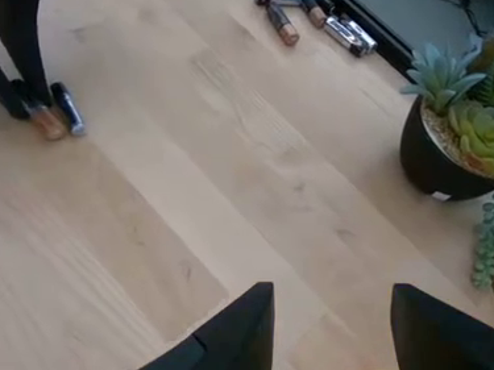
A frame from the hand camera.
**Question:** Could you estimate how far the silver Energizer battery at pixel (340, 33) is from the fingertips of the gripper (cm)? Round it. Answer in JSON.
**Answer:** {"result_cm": 39}

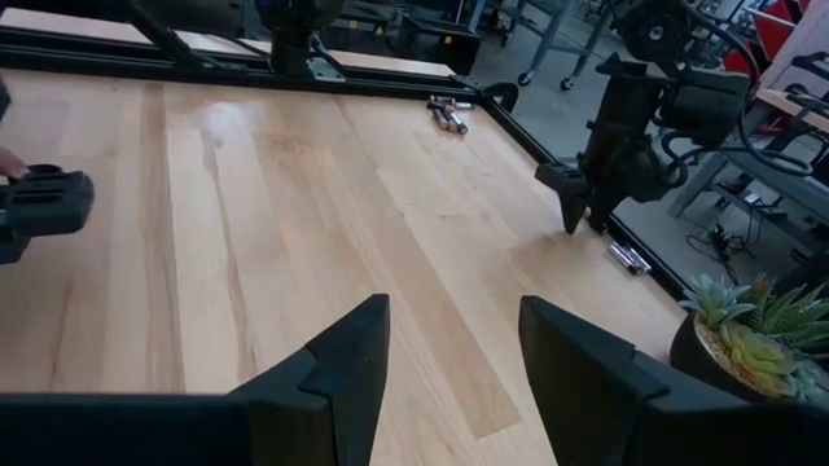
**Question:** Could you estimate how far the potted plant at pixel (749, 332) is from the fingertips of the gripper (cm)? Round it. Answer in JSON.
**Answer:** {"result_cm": 40}

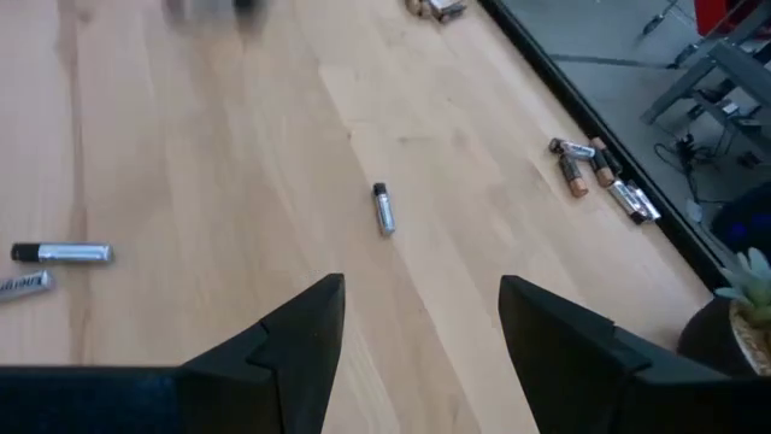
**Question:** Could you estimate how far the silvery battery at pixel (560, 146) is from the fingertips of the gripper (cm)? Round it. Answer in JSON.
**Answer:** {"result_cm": 37}

